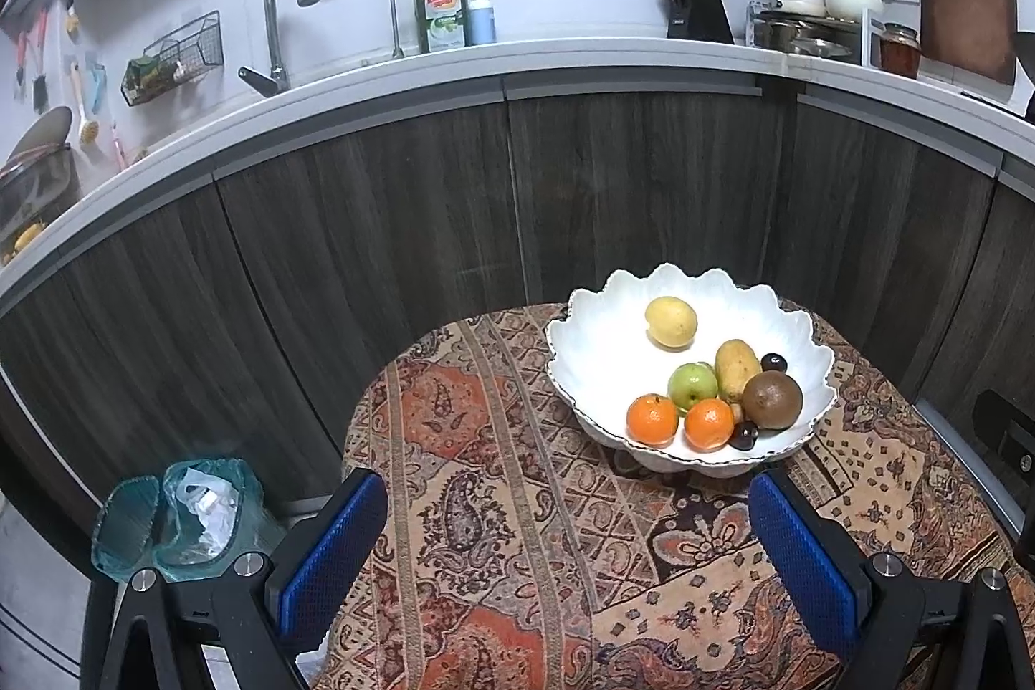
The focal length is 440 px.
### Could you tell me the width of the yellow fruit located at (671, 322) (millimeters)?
55 mm.

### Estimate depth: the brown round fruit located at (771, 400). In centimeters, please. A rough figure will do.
35 cm.

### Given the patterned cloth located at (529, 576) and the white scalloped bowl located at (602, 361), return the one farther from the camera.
The white scalloped bowl.

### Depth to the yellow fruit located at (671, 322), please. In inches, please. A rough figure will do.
18 in.

